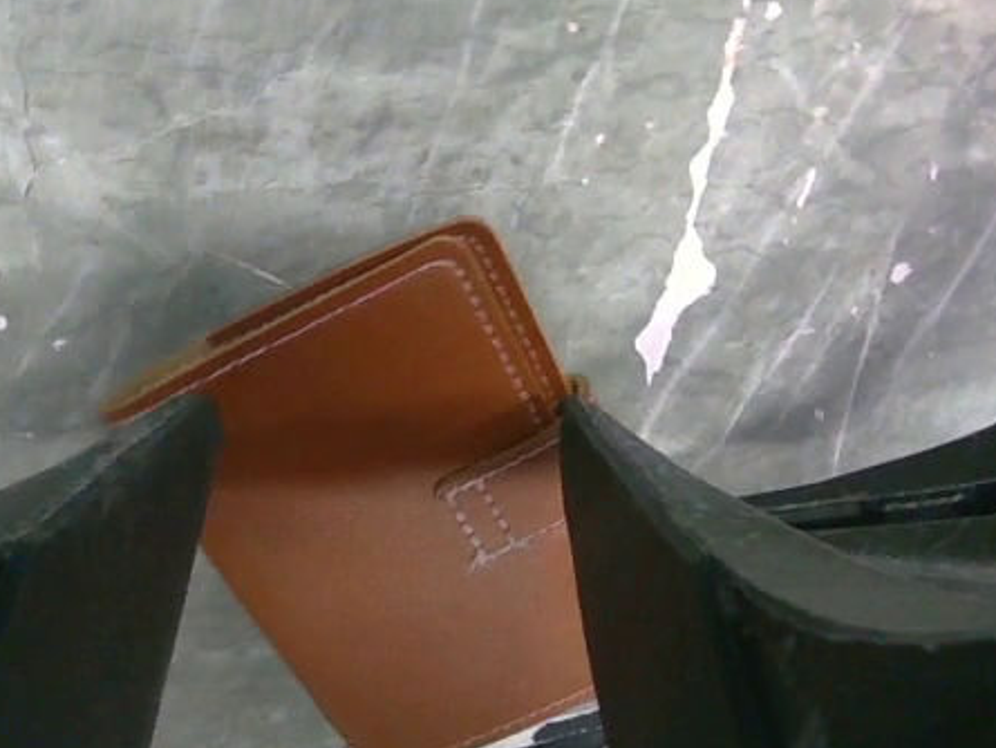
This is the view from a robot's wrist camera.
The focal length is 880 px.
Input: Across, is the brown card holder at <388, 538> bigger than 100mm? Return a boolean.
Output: false
